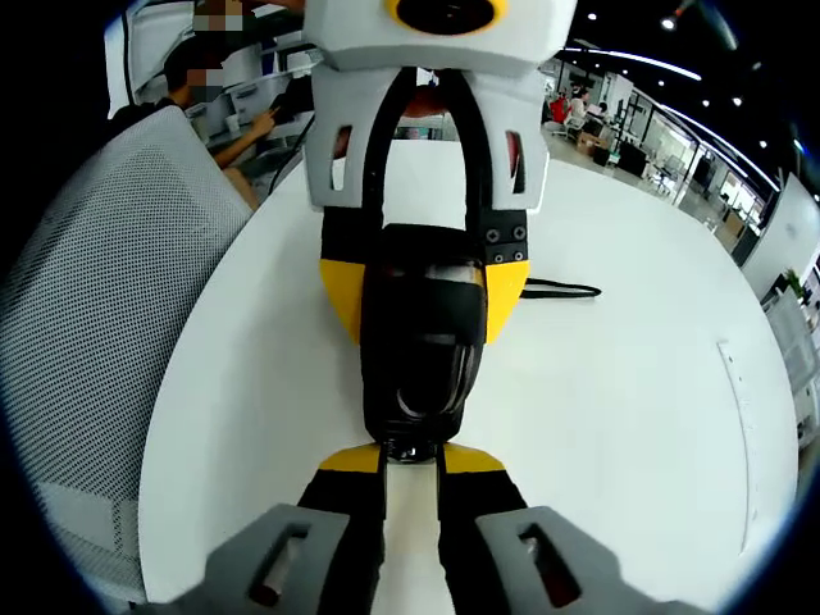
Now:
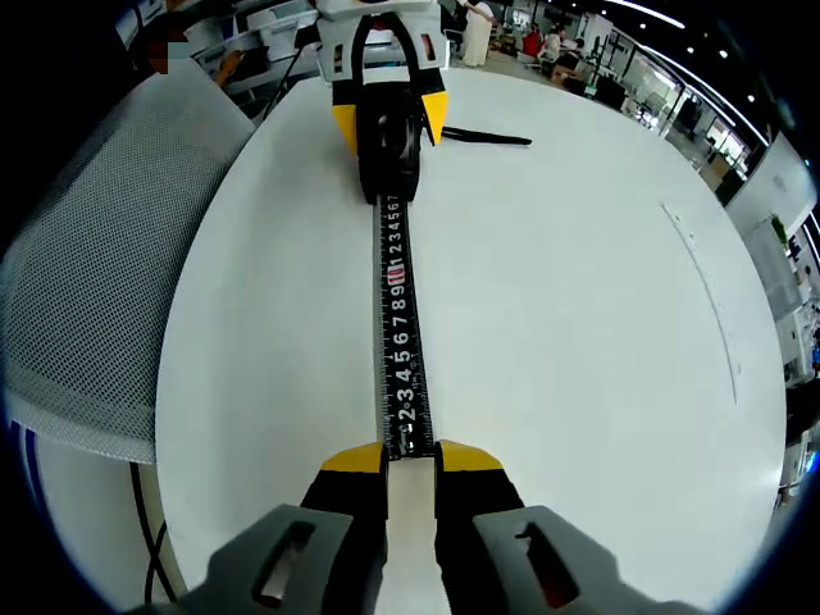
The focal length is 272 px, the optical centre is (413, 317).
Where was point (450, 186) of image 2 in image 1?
[501, 403]
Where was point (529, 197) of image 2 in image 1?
[599, 409]
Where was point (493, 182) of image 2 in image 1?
[559, 387]
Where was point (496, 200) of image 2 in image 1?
[560, 426]
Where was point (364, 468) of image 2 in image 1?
on the gripper
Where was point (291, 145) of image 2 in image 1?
[283, 267]
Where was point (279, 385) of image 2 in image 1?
out of view
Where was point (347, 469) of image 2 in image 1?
on the gripper
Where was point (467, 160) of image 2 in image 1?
[526, 341]
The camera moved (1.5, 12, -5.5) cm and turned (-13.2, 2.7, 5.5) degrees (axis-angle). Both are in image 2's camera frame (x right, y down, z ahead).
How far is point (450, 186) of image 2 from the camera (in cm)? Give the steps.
Match in image 1: (501, 403)
Lens distortion: too large to triangulate
Depth by eye ≈ 20.8 cm
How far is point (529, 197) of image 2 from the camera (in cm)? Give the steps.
Match in image 1: (599, 409)
Lens distortion: too large to triangulate
Depth by eye ≈ 20.8 cm
